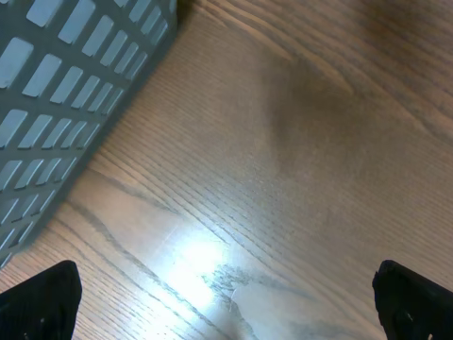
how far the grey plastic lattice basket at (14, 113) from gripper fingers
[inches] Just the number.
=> 6.0
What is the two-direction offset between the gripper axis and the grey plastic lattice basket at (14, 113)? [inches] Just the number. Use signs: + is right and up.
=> -4.6, 1.0
